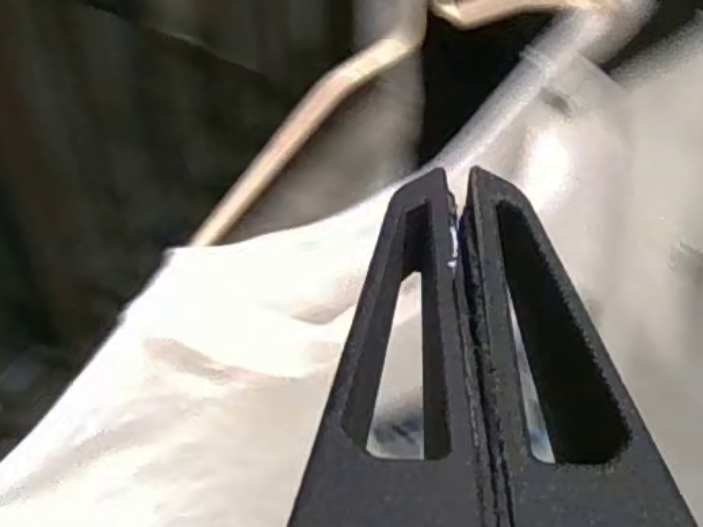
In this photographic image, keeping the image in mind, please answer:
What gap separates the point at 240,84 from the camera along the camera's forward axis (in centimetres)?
127.9

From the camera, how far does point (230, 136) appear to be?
4.326 feet

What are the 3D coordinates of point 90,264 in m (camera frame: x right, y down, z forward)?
(-0.350, 0.001, 1.192)

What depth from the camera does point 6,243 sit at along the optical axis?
42.71 inches

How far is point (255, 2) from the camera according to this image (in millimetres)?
1228

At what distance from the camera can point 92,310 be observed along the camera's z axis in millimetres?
1248

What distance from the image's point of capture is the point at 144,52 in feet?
3.636

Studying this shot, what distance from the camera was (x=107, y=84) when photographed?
42.39 inches

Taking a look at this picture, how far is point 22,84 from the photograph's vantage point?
96.7 centimetres

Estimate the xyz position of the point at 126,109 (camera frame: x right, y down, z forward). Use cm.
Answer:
(-28.8, -19.9, 113.1)

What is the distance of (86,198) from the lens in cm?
114.2

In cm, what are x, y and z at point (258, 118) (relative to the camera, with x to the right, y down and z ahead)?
(-14.3, -22.2, 134.5)
